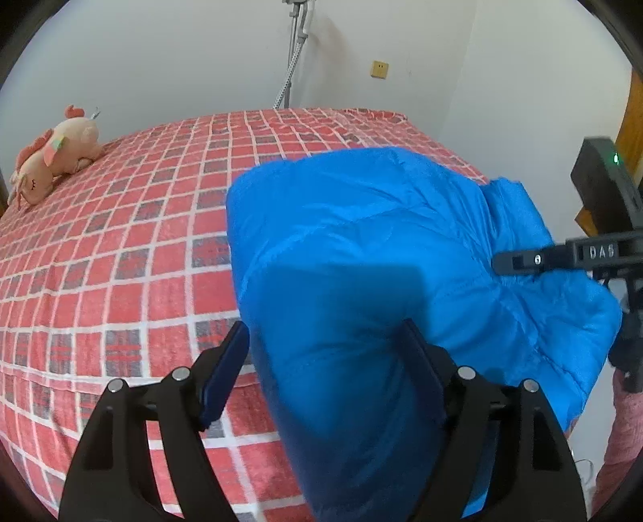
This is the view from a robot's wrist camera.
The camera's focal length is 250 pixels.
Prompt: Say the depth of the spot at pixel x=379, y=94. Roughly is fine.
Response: Looks like 102cm.

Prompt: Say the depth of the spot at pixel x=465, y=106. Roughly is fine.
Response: Looks like 104cm.

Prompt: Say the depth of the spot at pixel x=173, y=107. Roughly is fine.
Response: Looks like 75cm.

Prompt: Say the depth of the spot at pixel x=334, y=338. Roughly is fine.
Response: Looks like 11cm.

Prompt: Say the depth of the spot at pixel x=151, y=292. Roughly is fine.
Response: Looks like 19cm.

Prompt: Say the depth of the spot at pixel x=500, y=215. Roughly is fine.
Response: Looks like 16cm.

